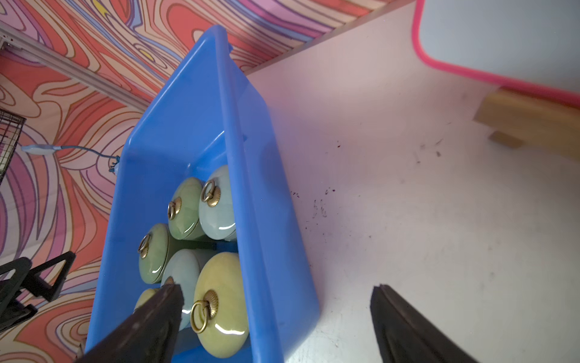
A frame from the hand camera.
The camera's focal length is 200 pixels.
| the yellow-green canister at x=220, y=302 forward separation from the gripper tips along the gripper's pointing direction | 5.4 cm |
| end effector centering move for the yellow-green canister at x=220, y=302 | Left 5.5 cm, down 8.2 cm |
